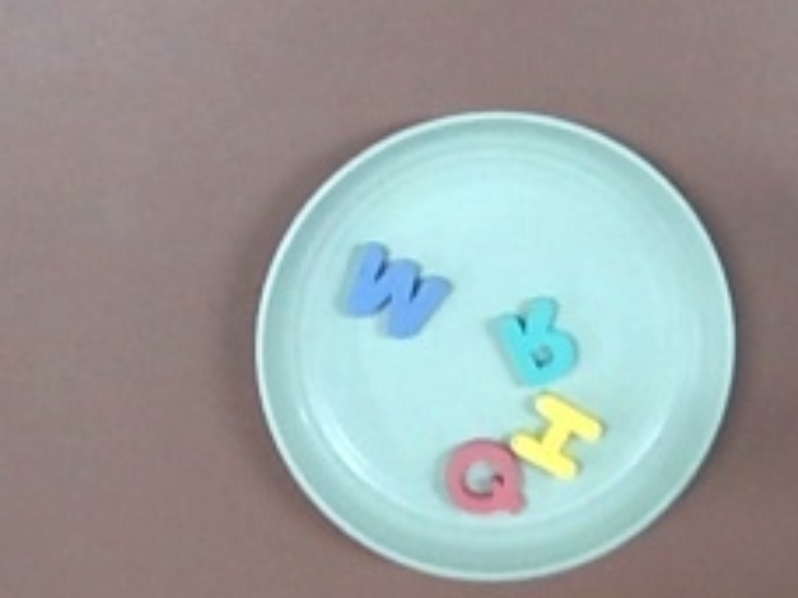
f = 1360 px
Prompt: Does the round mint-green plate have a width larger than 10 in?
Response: No.

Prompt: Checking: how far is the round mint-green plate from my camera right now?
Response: Approx. 22.5 in.

